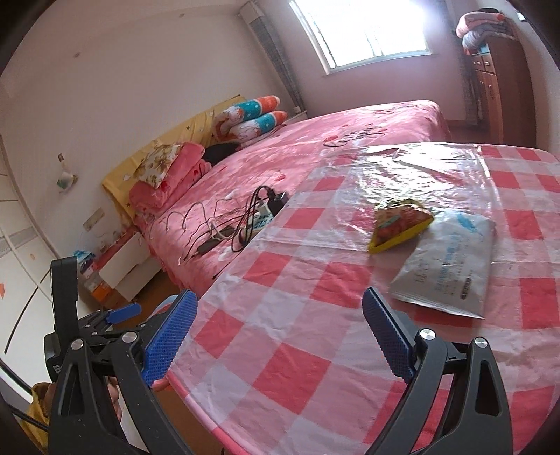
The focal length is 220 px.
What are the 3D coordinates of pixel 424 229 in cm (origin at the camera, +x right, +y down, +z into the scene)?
(14.9, -0.2, 19.2)

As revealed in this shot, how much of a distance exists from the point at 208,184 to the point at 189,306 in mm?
1461

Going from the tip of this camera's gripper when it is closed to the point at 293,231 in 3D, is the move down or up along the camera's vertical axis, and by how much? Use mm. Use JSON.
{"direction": "up", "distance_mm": 36}

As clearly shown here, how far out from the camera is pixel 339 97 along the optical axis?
2.367m

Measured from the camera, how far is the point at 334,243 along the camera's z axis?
27.6 centimetres

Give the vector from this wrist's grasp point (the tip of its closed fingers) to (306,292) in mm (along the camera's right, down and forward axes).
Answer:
(26, 31, 104)

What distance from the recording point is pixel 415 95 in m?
1.730

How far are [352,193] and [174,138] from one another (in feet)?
7.074

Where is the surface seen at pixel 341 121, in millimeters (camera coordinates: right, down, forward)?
(398, -737, 1277)

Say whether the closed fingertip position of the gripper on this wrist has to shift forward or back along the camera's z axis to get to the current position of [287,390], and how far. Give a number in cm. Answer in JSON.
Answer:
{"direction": "forward", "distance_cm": 2.1}

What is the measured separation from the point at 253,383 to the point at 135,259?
5.664ft

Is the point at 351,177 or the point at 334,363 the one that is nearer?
the point at 334,363

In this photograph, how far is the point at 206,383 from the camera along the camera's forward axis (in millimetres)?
180

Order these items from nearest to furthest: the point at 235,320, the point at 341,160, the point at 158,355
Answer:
the point at 158,355, the point at 235,320, the point at 341,160

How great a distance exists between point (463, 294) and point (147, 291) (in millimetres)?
2012

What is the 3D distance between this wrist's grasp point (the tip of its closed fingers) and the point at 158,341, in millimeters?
80

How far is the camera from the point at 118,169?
1549mm

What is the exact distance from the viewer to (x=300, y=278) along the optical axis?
254 millimetres

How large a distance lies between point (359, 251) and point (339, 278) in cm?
4.3

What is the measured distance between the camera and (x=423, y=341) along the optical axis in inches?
2.41

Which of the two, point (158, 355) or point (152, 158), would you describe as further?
point (152, 158)

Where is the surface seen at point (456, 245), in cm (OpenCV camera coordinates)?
(16.6, 1.3, 15.5)

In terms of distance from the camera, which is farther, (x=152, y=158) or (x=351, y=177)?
(x=152, y=158)

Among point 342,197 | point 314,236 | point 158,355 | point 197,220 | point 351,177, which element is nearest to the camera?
point 158,355

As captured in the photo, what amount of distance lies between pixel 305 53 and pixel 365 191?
295.1cm

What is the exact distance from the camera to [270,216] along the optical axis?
0.577 metres

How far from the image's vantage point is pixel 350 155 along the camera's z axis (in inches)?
18.92
